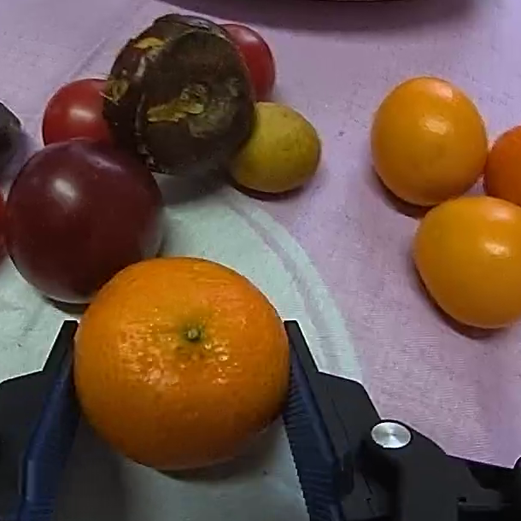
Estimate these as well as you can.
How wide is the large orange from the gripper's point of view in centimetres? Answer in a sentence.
The physical width of the large orange comes out to 4.2 cm.

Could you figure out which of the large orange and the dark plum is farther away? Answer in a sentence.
Between the large orange and the dark plum, the object deeper in the scene is the dark plum.

